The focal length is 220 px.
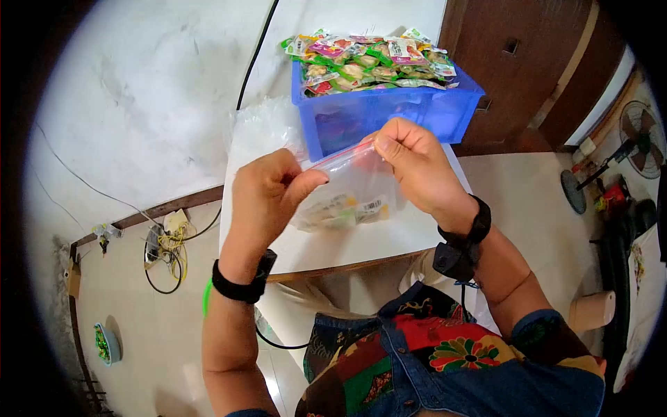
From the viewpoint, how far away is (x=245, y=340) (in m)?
0.199

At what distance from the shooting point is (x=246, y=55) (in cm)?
42.9

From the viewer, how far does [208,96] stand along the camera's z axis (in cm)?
51.2

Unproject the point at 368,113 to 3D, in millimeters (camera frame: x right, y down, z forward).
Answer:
(40, -206, 408)

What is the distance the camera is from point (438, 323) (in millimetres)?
281

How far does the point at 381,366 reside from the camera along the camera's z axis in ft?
0.711

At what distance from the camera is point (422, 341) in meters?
0.239

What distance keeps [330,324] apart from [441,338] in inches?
10.38

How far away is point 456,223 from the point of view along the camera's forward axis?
0.718 feet

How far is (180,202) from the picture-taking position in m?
0.958

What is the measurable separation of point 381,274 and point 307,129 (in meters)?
0.686

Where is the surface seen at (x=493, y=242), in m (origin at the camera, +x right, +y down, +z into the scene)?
(0.181, 0.036, 0.224)

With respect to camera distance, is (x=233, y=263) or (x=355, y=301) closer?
(x=233, y=263)

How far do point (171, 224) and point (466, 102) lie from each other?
4.764 ft

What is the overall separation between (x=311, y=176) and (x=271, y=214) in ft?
0.171

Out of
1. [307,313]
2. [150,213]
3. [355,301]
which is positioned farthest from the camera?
[150,213]

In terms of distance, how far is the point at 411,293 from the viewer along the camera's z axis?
46.3 cm

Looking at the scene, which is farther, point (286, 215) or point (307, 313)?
point (307, 313)

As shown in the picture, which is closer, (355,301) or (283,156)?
(283,156)

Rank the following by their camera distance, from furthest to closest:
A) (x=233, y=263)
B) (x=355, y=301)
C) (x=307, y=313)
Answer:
(x=355, y=301)
(x=307, y=313)
(x=233, y=263)

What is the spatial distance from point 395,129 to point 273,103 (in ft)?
1.441

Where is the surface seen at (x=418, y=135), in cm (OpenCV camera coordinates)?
(6.8, -7.7, 19.4)

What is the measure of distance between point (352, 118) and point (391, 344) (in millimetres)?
407
